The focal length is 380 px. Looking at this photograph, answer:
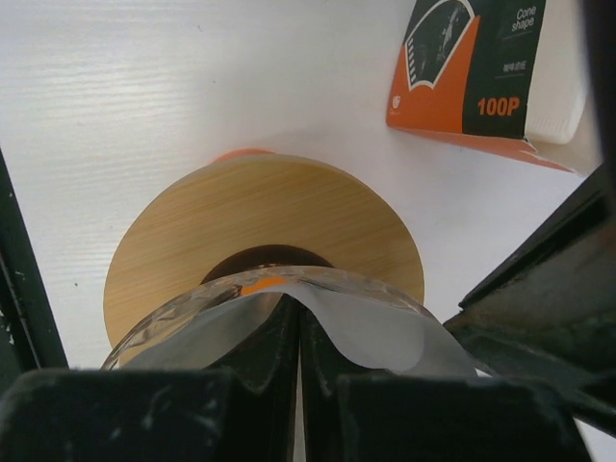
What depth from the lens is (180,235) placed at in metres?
0.137

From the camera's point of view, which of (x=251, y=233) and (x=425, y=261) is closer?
(x=251, y=233)

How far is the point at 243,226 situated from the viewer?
139 millimetres

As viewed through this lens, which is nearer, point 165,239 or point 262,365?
point 262,365

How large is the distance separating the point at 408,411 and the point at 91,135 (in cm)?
25.9

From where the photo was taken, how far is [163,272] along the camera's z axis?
140 millimetres

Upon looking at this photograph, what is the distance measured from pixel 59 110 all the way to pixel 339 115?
17.6 centimetres

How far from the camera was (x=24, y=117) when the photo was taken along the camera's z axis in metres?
0.222

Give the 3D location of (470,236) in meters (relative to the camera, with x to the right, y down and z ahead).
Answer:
(0.139, 0.002, 0.322)

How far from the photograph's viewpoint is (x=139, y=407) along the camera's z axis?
0.031 meters

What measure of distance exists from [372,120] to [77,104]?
190mm

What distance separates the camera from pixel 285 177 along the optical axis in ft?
0.445

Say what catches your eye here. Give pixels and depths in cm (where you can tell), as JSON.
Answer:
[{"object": "coffee filter", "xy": [380, 332]}, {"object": "white grained table", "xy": [144, 77], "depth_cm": 22.8}]

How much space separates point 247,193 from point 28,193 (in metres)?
0.186

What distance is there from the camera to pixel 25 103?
22.0 centimetres

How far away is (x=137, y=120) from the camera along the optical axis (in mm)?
236

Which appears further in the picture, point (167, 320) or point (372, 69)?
point (372, 69)

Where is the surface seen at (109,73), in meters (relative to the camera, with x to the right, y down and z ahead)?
(-0.119, -0.096, 0.223)
